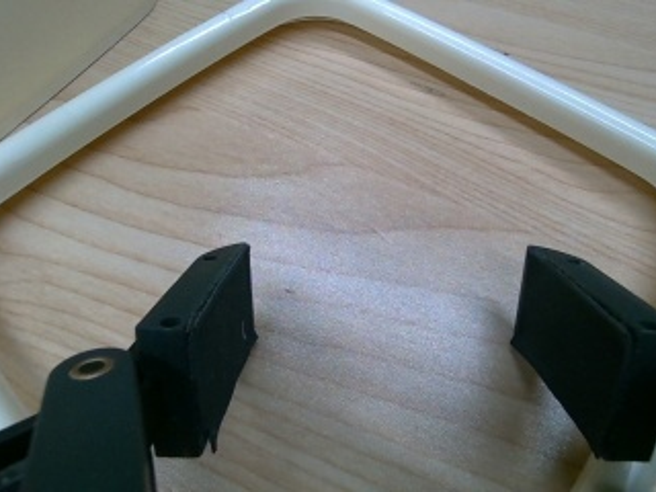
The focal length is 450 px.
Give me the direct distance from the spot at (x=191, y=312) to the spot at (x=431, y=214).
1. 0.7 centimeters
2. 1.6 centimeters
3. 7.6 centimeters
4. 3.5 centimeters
3
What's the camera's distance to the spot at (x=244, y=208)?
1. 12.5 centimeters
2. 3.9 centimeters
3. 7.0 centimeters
1
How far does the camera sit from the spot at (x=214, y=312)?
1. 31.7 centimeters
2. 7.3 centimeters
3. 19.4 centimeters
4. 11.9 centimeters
2
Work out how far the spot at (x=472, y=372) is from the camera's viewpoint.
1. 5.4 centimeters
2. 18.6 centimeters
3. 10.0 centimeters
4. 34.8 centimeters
3
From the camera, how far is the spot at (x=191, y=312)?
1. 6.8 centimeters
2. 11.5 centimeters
1
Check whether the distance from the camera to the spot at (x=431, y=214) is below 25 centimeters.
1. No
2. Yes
2
